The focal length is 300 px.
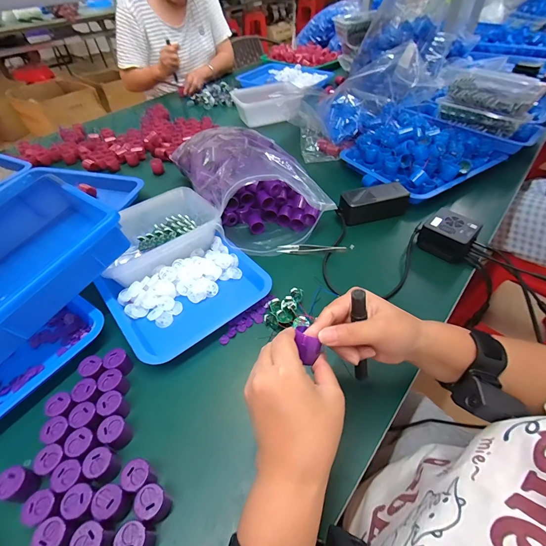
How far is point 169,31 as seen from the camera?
1231mm

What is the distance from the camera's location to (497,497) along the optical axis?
0.733ft

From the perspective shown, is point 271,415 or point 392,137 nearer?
point 271,415

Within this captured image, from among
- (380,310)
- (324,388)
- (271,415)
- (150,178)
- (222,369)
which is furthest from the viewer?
(150,178)

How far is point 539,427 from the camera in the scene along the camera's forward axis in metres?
0.24

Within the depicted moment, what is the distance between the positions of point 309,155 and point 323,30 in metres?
1.15

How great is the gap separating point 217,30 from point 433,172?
1229 millimetres

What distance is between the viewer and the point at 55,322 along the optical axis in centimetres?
47.3

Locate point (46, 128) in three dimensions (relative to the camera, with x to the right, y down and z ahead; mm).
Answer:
(-1588, -1009, 2124)

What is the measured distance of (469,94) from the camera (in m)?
0.77

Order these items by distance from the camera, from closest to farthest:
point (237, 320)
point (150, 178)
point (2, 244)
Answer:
point (237, 320), point (2, 244), point (150, 178)

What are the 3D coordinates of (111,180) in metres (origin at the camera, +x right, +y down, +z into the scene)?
(-0.387, -0.222, 0.725)

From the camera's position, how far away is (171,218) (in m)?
0.58

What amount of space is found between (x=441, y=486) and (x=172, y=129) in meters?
1.00

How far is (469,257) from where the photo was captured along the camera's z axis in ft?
1.76

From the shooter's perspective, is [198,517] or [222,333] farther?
[222,333]

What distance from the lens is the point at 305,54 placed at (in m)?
1.38

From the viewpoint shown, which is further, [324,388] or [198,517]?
[198,517]

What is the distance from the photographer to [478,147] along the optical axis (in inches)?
28.85

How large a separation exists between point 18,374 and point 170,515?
287 millimetres

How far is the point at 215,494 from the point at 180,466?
0.171ft

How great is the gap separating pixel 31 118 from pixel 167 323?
252.4 centimetres

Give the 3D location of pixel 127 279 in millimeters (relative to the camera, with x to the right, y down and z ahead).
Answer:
(-228, 10, 475)
